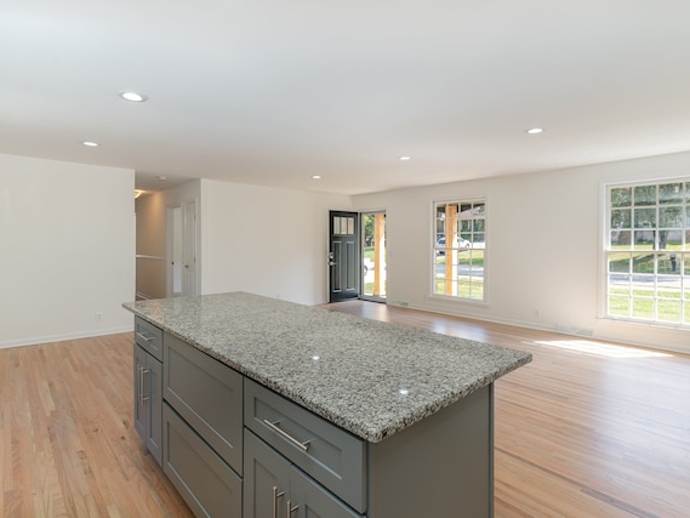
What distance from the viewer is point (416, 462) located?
42.7 inches

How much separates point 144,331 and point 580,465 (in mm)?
2685

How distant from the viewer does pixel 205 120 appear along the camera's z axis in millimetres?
3191

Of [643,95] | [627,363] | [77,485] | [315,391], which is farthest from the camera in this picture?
[627,363]

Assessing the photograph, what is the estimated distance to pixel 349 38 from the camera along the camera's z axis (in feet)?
6.28

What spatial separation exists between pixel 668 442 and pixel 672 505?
0.75 metres

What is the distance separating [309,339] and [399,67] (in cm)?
165

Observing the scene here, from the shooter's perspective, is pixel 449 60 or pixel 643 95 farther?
pixel 643 95

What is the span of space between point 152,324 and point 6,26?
5.31ft

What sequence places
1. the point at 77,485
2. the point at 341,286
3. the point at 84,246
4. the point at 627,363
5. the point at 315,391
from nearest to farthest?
the point at 315,391, the point at 77,485, the point at 627,363, the point at 84,246, the point at 341,286

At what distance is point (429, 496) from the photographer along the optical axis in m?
1.14

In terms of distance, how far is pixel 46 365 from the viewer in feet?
12.9

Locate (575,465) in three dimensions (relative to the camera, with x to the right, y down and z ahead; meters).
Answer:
(1.35, 1.21, 2.21)

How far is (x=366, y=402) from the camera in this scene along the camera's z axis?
1017 mm

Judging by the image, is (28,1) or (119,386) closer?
(28,1)

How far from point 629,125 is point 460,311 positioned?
12.8 ft

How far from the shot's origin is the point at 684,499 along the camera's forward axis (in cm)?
192

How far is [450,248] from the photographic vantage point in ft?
22.3

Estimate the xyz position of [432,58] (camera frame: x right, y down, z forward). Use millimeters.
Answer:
(491, -1126, 2122)

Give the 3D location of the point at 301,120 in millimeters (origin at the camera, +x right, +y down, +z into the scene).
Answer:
(-368, -1165, 3178)

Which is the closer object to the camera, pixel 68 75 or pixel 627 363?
pixel 68 75

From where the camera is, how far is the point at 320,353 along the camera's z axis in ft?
4.84

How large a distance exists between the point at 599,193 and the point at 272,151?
4244 millimetres
